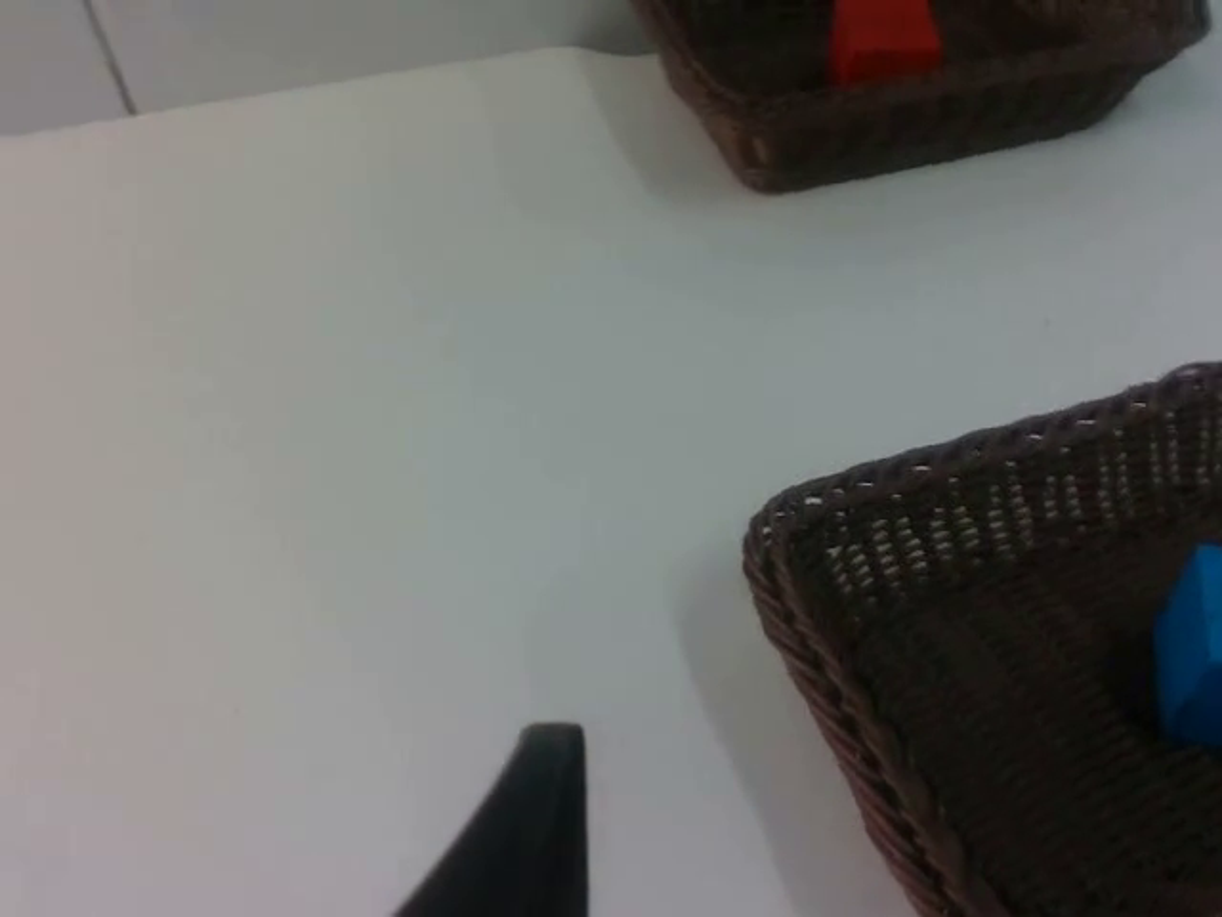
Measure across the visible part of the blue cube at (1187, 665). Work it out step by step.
Physical size ~ 6.1 cm
Opposite edges: (1187, 566), (1187, 742)
Size in pixels = 742 - 566 = 176 px
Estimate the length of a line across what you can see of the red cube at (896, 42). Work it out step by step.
Physical size ~ 5.8 cm
Opposite edges: (831, 42), (940, 42)
Size in pixels = 940 - 831 = 109 px
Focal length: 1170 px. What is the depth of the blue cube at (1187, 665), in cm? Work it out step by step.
Depth = focal length * physical size / size in pixels = 1170 * 6.1 / 176 = 40.6 cm
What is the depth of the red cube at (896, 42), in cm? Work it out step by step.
Depth = focal length * physical size / size in pixels = 1170 * 5.8 / 109 = 62.3 cm
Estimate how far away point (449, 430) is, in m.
0.542
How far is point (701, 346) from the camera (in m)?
0.574
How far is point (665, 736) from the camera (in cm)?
43.8
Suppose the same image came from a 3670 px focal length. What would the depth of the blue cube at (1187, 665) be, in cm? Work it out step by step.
Depth = focal length * physical size / size in pixels = 3670 * 6.1 / 176 = 127.2 cm
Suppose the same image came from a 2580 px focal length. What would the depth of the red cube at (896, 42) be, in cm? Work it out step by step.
Depth = focal length * physical size / size in pixels = 2580 * 5.8 / 109 = 137.3 cm
